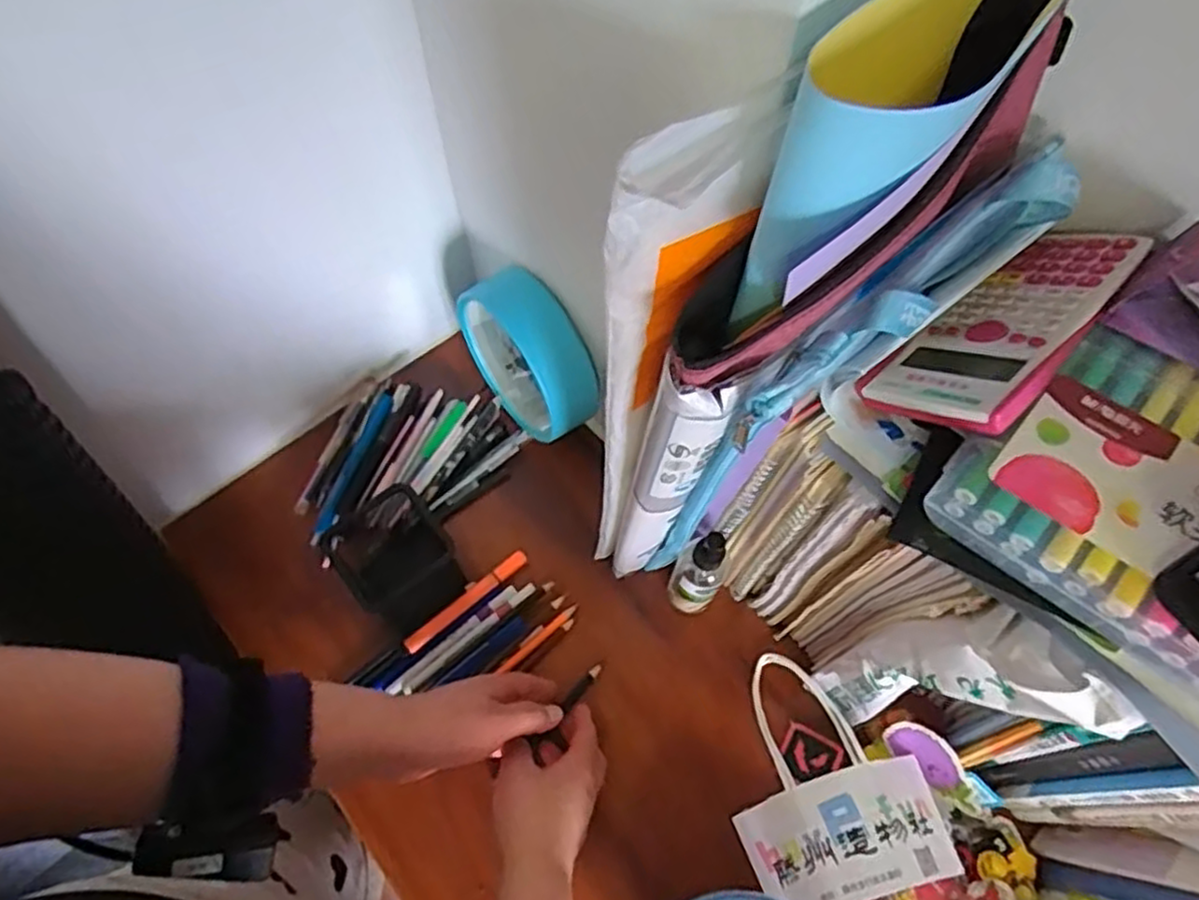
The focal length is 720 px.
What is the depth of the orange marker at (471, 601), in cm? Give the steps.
Edge pixels: (405, 649), (525, 554)
True size across the line of sight ≈ 12.9 cm
Size in the image = √((525 - 405)² + (649 - 554)²) = 153 px
Depth = focal length × true size / size in the image = 720 × 12.9 / 153 = 60.7 cm
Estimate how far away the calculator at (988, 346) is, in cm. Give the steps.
Edge pixels: (913, 419), (1144, 236)
True size across the line of sight ≈ 15.6 cm
Size in the image = √((1144 - 913)² + (419 - 236)²) = 295 px
Depth = focal length × true size / size in the image = 720 × 15.6 / 295 = 38.1 cm
